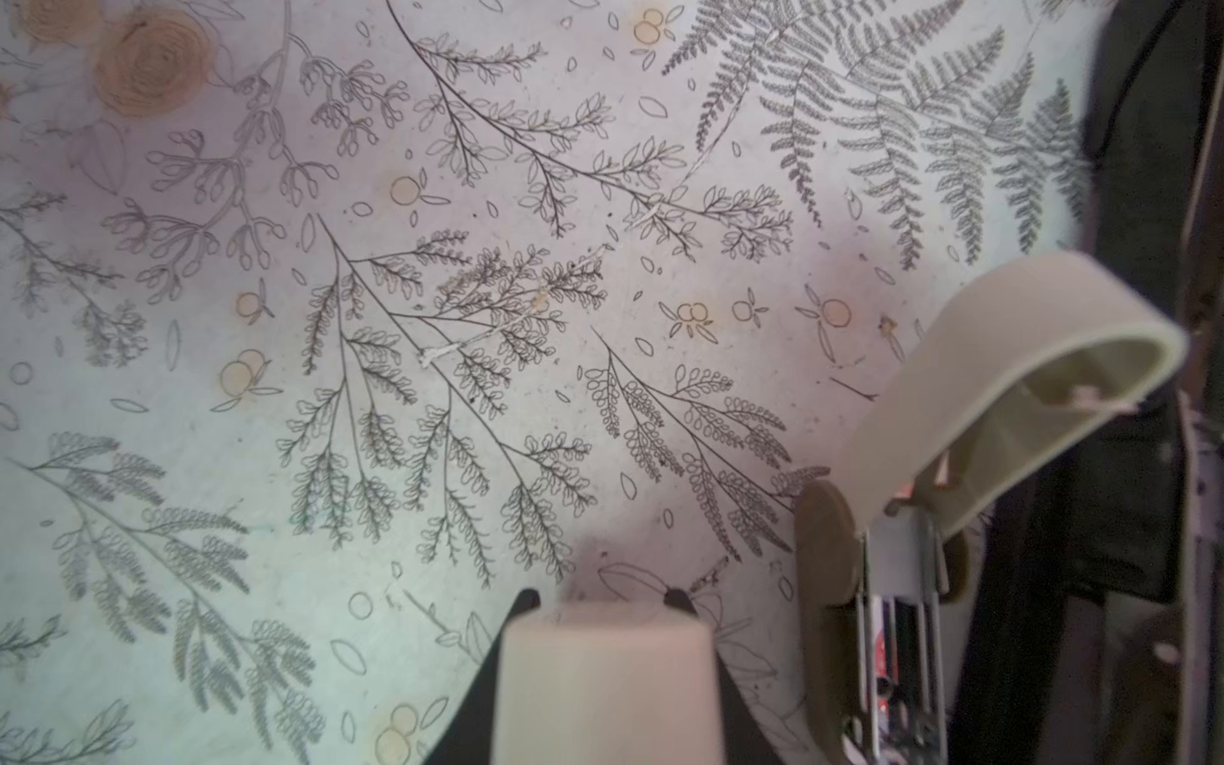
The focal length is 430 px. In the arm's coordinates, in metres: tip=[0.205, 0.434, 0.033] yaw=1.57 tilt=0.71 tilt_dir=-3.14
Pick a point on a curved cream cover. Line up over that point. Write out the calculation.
Curved cream cover: at (1033, 345)
Spot straight below the gripper: (600, 596)
Offset right in the picture ≈ 0.057 m
Offset up in the picture ≈ 0.042 m
Picture right, in the arm's axes = (cos(yaw), sin(yaw)) = (cos(1.57), sin(1.57)) = (0.001, 1.000)
Picture up, in the arm's axes = (-sin(yaw), cos(yaw)) = (-1.000, 0.001)
Move = offset right * picture right + offset up * picture up = 0.057 * (0.001, 1.000) + 0.042 * (-1.000, 0.001) = (-0.042, 0.057) m
Target = tip + move = (0.205, 0.434) + (-0.042, 0.057) = (0.163, 0.491) m
Length of the move = sqrt((-0.042)^2 + 0.057^2) = 0.071 m
Lined up to begin with (within 0.02 m)? 0.071 >= 0.02, so no
